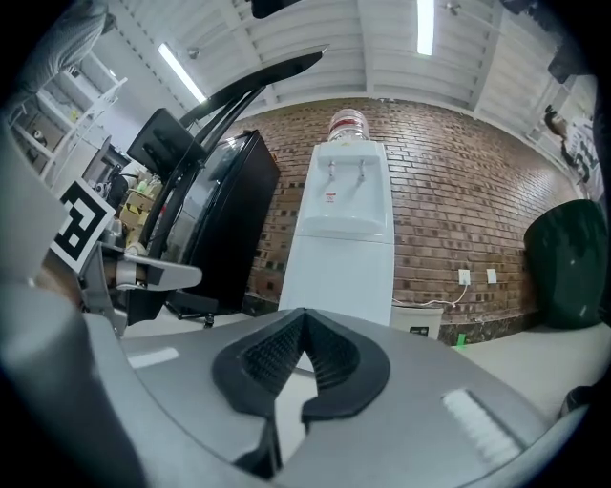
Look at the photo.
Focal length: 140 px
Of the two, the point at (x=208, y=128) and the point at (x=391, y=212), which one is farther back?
The point at (x=208, y=128) sits farther back.

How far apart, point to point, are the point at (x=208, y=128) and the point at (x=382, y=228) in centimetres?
Estimated: 98.2 centimeters.

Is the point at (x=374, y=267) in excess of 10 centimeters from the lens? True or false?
True.

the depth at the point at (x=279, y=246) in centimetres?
I'd estimate 88.1 centimeters.

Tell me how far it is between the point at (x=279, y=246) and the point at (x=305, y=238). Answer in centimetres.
They're about 48.5 centimeters apart.

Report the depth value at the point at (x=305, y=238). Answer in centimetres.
Roughly 42.6 centimeters.

